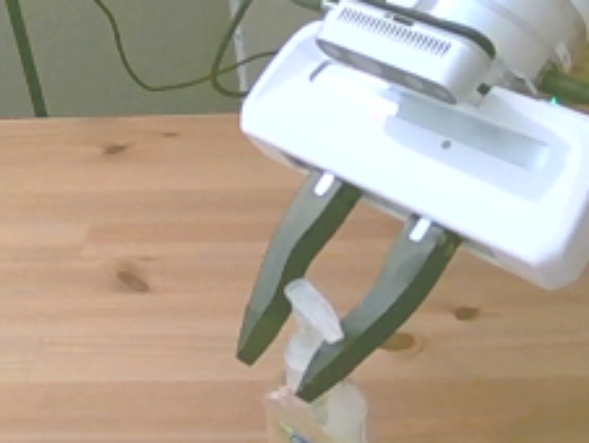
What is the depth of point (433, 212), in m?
0.473
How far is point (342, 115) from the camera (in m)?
0.517
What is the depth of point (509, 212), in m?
0.455
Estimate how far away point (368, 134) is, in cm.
50.5
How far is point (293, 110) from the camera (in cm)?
53.1
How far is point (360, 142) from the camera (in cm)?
50.5
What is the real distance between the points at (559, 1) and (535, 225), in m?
0.115
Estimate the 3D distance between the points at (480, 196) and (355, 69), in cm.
10.9
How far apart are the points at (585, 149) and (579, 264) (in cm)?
5.2
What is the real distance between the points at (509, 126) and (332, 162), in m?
0.090
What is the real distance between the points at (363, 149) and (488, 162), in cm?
6.5
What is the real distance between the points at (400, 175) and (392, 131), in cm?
2.6
